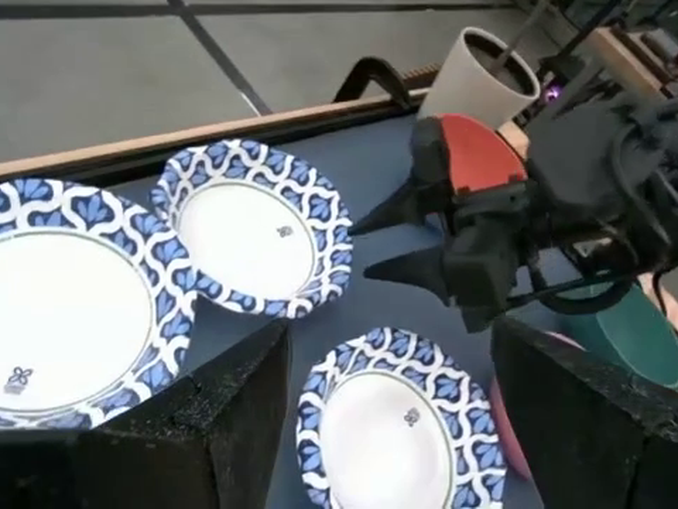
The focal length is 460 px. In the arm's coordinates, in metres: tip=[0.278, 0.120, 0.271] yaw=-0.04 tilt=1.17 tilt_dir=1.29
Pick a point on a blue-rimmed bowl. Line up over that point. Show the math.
Blue-rimmed bowl: at (254, 209)
Going straight down, the gripper lands: below the image
Gap right in the image ≈ 0.009 m
Gap up in the image ≈ 0.289 m
Image right, in the arm's axes = (cos(yaw), sin(yaw)) = (cos(-0.04), sin(-0.04)) = (0.999, -0.040)
Image up, in the arm's axes = (-sin(yaw), cos(yaw)) = (0.040, 0.999)
Move = gap right × image right + gap up × image up = 0.009 × (0.999, -0.040) + 0.289 × (0.040, 0.999) = (0.021, 0.288) m
Goal = tip + move = (0.278, 0.120) + (0.021, 0.288) = (0.299, 0.408) m
Distance to move = √(0.021² + 0.288²) = 0.289 m
Lined up to begin with (within 0.02 m)? 0.289 ≥ 0.02, so no
